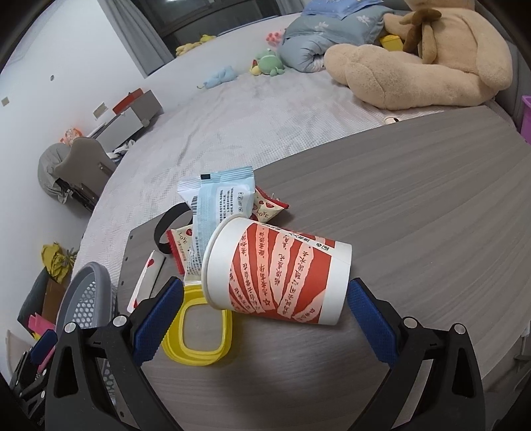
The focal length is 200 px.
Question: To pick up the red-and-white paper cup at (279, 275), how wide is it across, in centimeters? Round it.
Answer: 5 cm

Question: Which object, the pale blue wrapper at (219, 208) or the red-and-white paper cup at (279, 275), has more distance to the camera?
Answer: the pale blue wrapper

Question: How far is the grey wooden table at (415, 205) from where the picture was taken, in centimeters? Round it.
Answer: 15 cm

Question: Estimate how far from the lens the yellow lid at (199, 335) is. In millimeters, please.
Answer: 154 mm

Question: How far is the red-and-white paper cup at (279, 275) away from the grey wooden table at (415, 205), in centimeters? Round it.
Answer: 15 cm

